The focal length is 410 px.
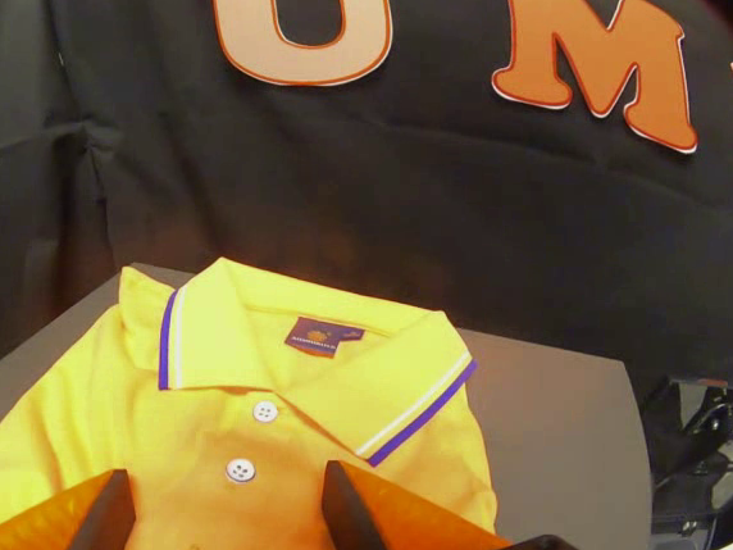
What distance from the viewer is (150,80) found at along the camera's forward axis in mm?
595

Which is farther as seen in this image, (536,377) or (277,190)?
(277,190)

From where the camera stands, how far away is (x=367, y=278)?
759 mm

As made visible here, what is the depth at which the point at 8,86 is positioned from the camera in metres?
0.393

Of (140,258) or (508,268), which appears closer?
(508,268)

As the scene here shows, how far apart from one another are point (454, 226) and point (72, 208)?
2.195ft

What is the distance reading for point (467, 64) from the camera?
52.4cm

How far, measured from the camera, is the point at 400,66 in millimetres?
547

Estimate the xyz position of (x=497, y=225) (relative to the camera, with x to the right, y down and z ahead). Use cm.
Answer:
(22.2, -9.4, 65.2)

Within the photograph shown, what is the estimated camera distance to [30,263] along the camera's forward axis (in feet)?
1.652

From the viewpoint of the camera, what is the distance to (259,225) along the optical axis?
74.4 centimetres

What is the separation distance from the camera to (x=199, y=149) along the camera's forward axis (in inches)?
26.77

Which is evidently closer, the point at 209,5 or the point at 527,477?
the point at 527,477

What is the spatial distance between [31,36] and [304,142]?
536 mm

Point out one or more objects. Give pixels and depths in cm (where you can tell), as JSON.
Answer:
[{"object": "grey board", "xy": [555, 439], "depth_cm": 20.2}, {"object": "yellow polo shirt", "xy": [215, 439]}]

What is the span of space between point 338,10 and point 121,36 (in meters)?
0.389

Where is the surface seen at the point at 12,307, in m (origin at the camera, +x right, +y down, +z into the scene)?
(-0.553, 0.051, 0.476)

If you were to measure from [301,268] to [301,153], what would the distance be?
0.821ft
